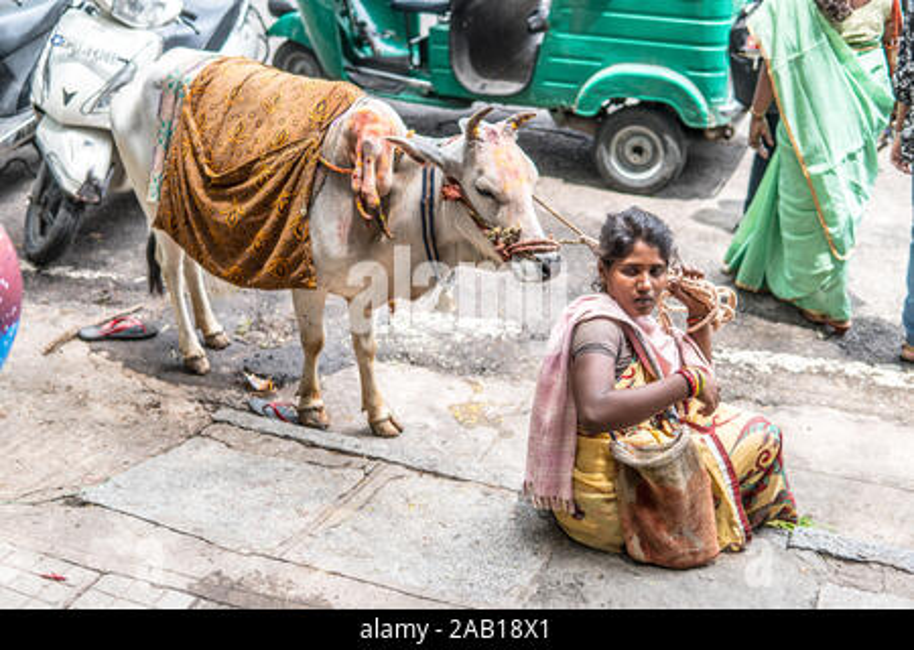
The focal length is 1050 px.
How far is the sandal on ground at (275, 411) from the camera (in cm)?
481.2
